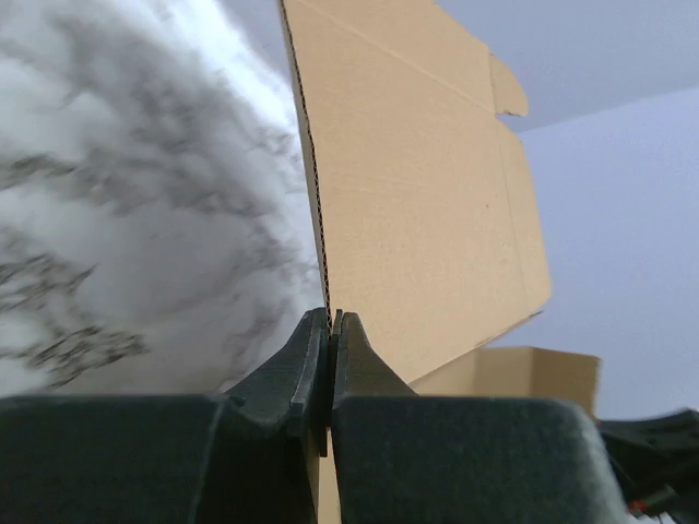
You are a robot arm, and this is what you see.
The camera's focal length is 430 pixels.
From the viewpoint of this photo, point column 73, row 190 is 220 millimetres away.
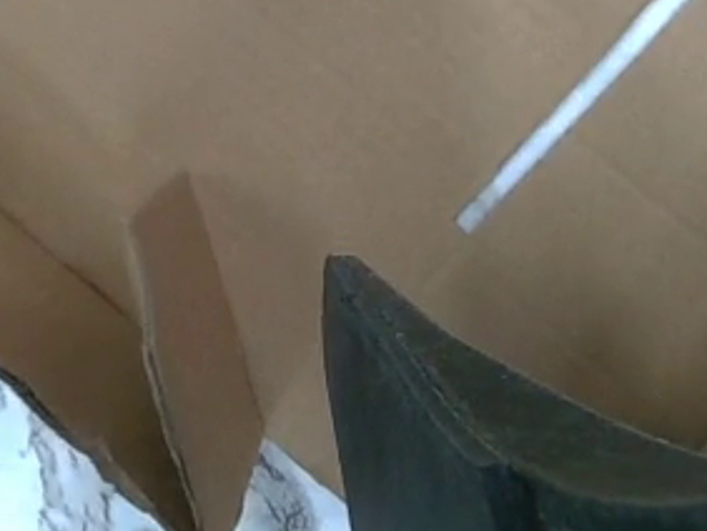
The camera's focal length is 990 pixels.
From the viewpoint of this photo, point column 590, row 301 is 199 millimetres away.
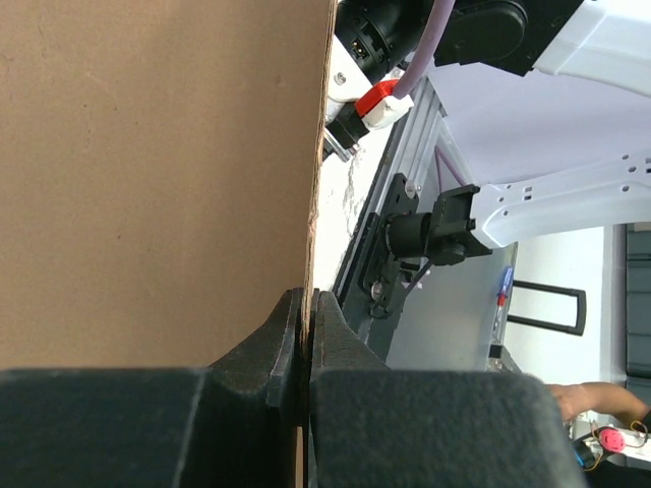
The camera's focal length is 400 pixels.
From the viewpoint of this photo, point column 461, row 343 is 768 millimetres away.
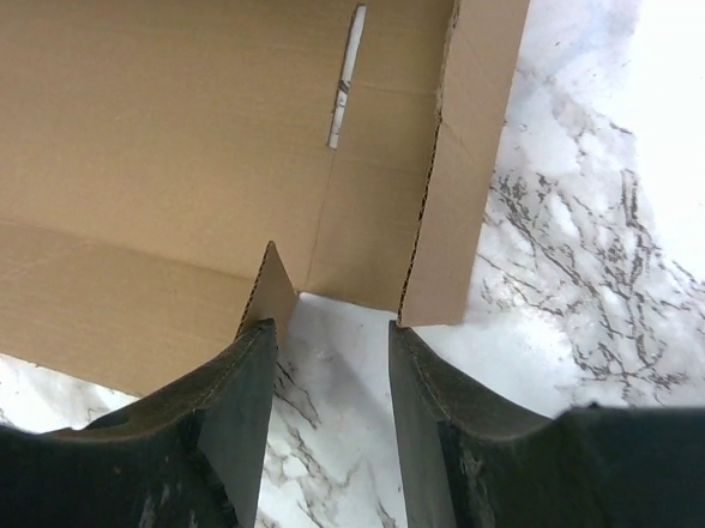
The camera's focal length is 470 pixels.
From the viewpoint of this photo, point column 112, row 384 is 196 millimetres away.
